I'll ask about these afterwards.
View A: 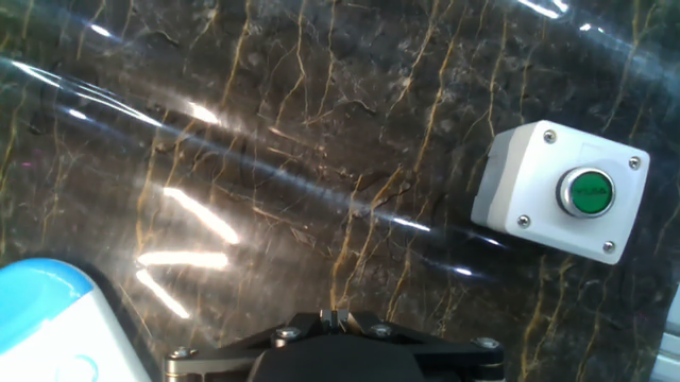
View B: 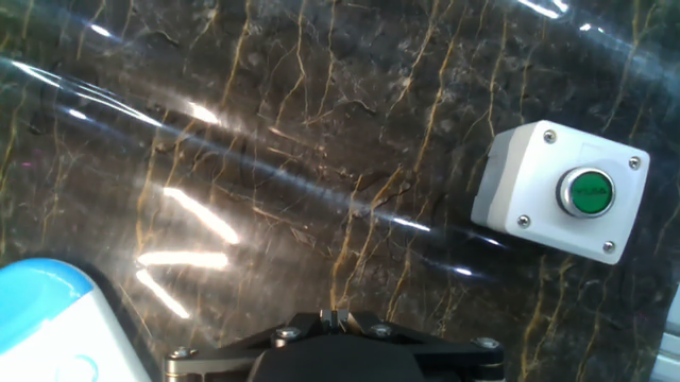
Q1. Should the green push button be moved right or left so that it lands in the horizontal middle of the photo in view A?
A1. Left.

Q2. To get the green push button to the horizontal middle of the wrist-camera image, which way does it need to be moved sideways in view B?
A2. Left.

